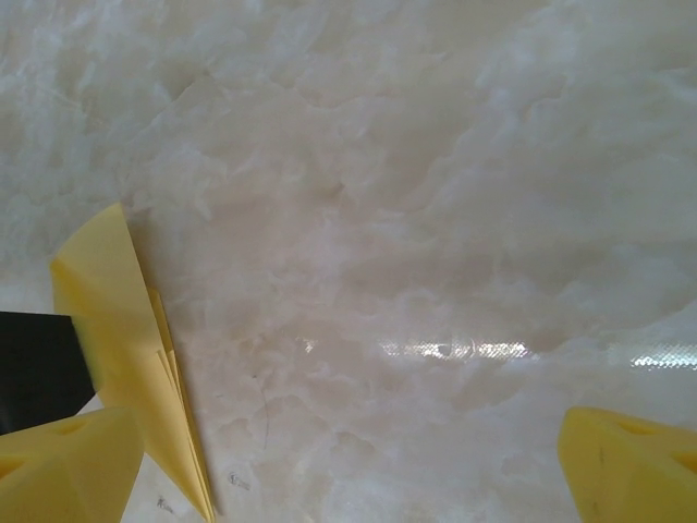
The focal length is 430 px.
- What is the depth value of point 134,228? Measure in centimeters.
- 26.8 centimeters
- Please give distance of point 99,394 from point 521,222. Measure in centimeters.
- 25.3 centimeters
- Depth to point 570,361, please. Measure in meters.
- 0.160 meters
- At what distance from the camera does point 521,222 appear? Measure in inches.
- 6.9 inches
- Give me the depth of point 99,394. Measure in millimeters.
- 255 millimeters
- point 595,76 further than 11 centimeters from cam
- yes
